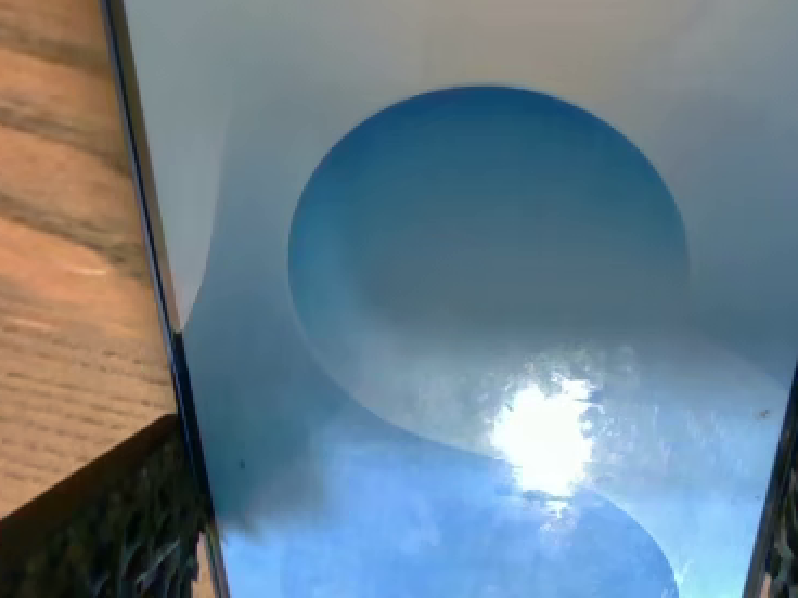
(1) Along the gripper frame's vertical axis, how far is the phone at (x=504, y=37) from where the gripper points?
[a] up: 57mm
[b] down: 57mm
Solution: [a] up: 57mm
